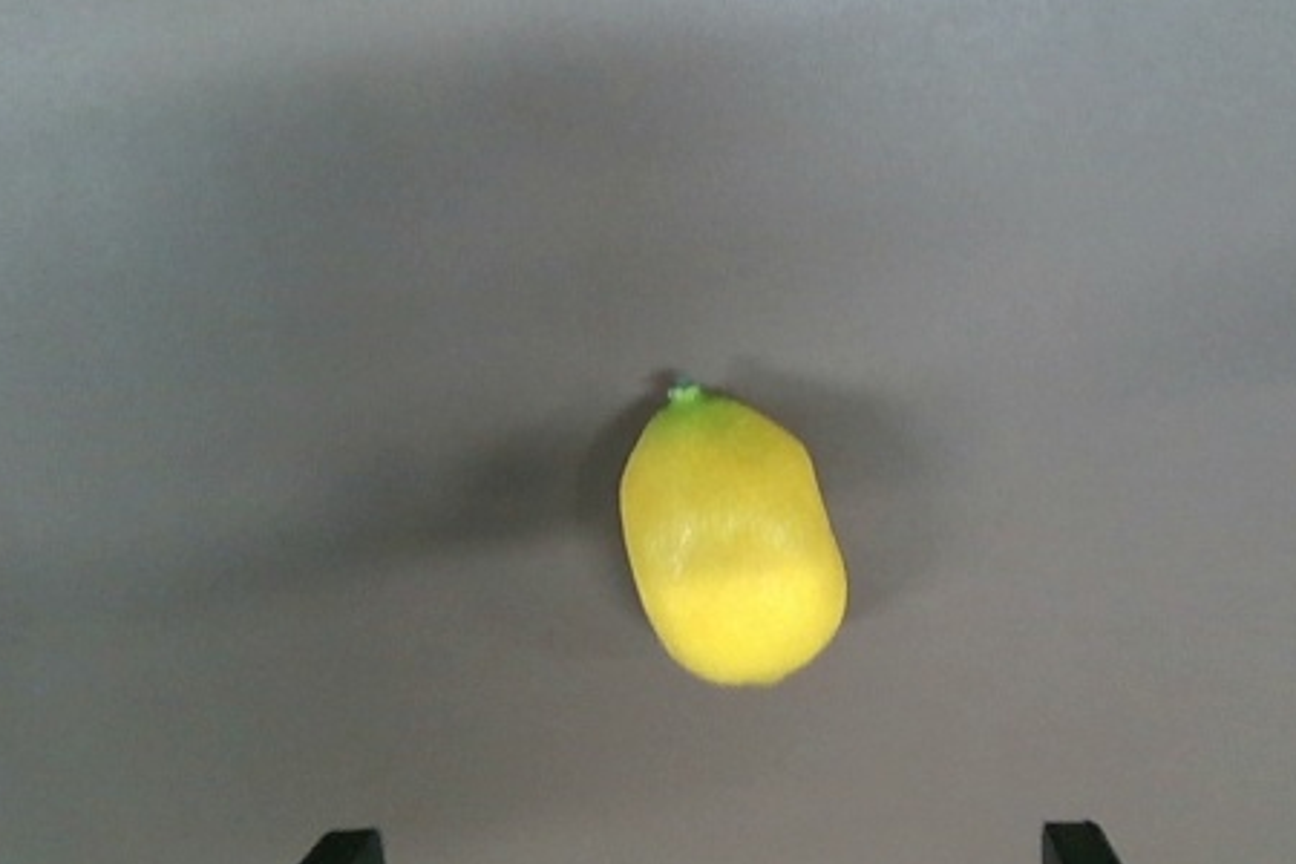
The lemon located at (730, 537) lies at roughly 30 centimeters from the camera.
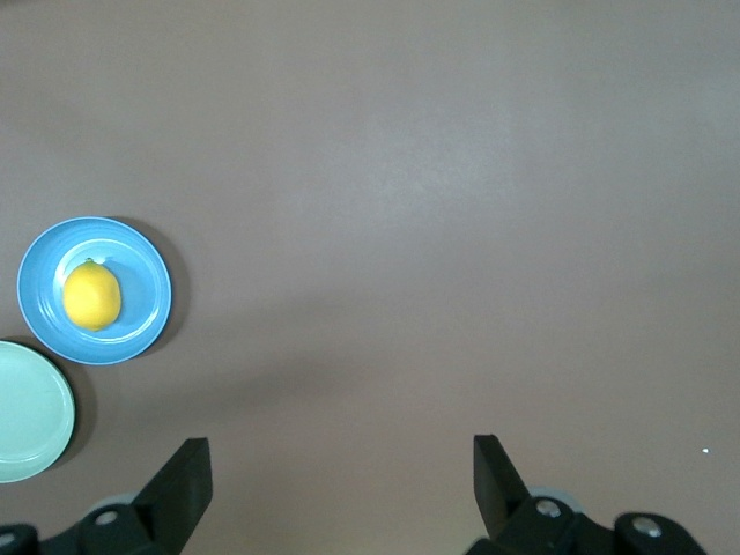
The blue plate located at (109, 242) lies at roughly 60 centimeters from the camera.
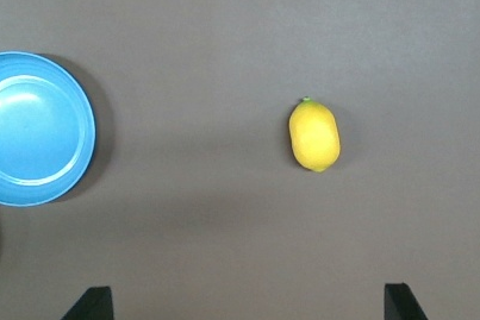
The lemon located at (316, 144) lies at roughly 55 centimeters from the camera.
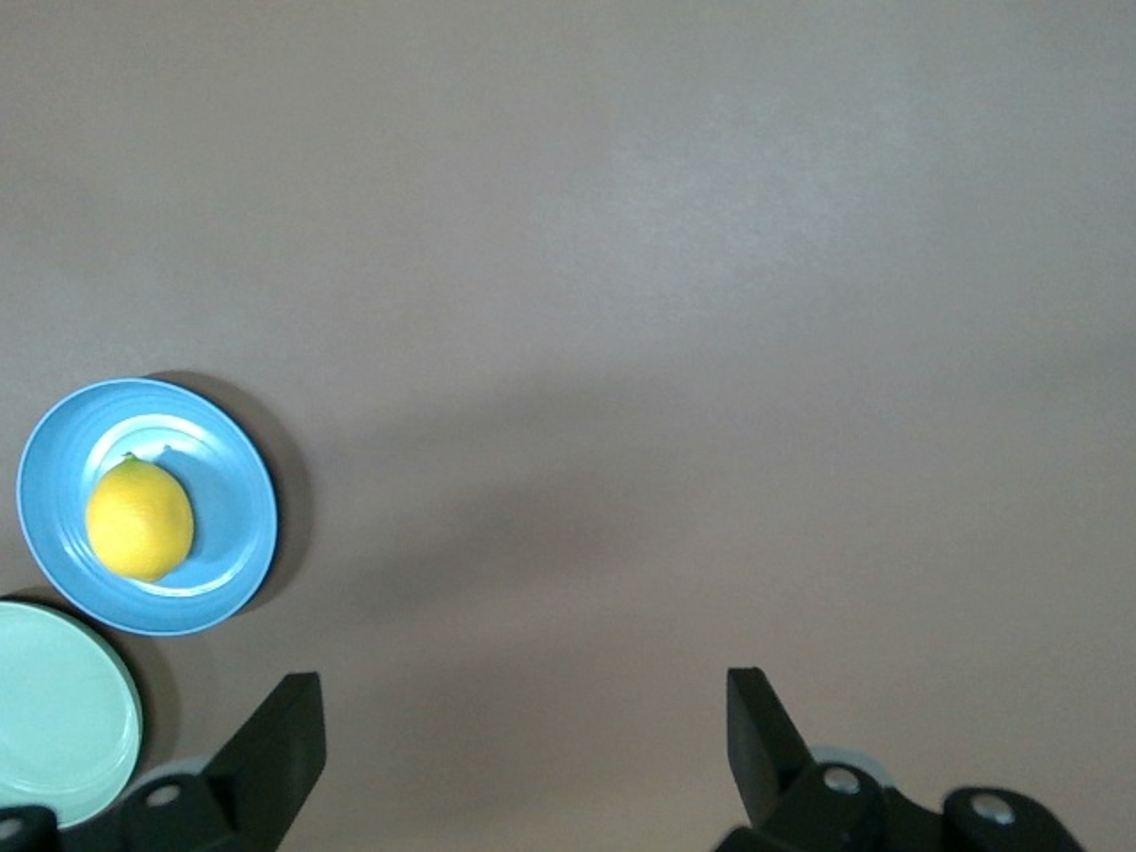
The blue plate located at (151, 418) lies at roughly 51 centimeters from the camera.
